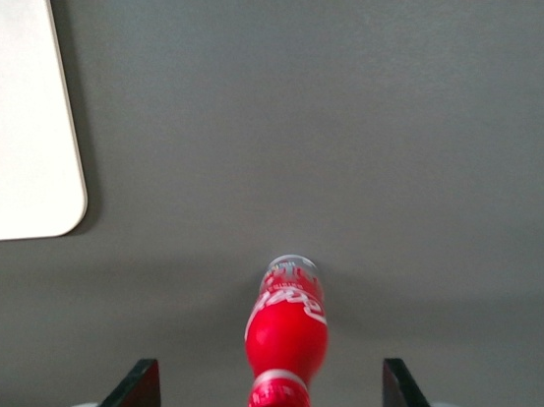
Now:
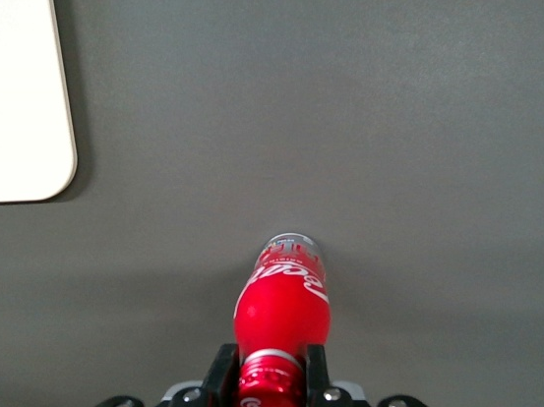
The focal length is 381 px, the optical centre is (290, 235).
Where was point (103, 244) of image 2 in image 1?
[111, 276]
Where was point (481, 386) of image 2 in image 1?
[462, 396]
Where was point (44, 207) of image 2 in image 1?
[57, 245]
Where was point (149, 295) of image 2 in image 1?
[154, 321]
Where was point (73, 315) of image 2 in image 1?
[86, 340]
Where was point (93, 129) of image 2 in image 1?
[99, 173]
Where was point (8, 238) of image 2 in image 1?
[25, 273]
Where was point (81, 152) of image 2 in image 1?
[88, 195]
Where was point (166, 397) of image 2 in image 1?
on the gripper
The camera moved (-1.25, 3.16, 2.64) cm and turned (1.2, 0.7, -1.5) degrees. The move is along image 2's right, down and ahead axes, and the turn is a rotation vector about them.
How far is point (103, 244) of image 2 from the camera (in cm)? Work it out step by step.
In image 1: (111, 276)
Lens distortion: small
With the camera's turn undone = (111, 276) rotated by (-1.2, -0.7, 1.5) degrees = (104, 280)
Parallax in y = 280 − 244 = 36 px
Pixels from centre = 280 − 235 = 45 px
Depth = (focal length × move down − pixels from centre × move ahead) / parallax = (381 × 3.16 − 45 × 2.64) / 36 = (1203.96 − 118.8) / 36 = 1085.16 / 36 = 30.1 cm
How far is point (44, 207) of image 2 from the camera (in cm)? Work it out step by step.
In image 1: (57, 245)
Lens distortion: small
With the camera's turn undone = (57, 245) rotated by (-1.2, -0.7, 1.5) degrees = (50, 247)
Parallax in y = 247 − 207 = 40 px
Pixels from centre = 247 − 235 = 12 px
Depth = (focal length × move down − pixels from centre × move ahead) / parallax = (381 × 3.16 − 12 × 2.64) / 40 = (1203.96 − 31.68) / 40 = 1172.28 / 40 = 29.3 cm
